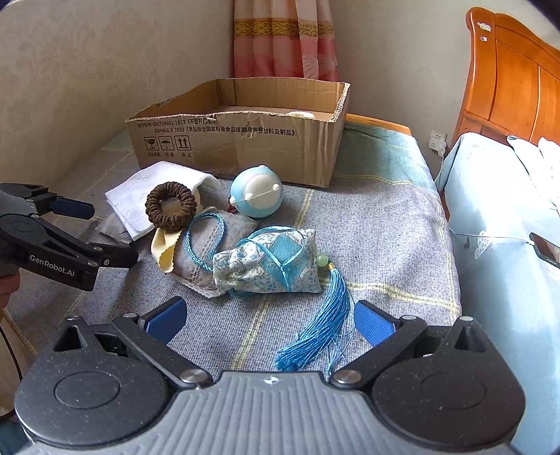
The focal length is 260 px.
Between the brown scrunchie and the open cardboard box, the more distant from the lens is the open cardboard box.
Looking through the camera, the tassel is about 152 millimetres away.
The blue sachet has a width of 47 millimetres.
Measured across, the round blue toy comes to 45 millimetres.
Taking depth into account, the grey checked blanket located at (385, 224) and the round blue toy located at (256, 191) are 123 millimetres apart.
